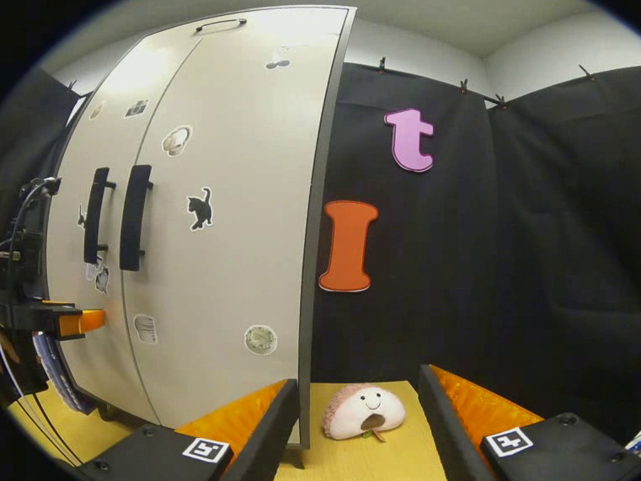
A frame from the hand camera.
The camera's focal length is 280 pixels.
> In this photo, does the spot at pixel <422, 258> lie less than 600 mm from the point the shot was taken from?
No
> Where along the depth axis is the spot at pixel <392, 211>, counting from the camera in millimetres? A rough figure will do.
Somewhere near 862 mm.
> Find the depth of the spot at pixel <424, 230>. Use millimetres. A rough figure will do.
About 860 mm from the camera.
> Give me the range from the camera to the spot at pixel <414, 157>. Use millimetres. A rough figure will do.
It's about 880 mm away.
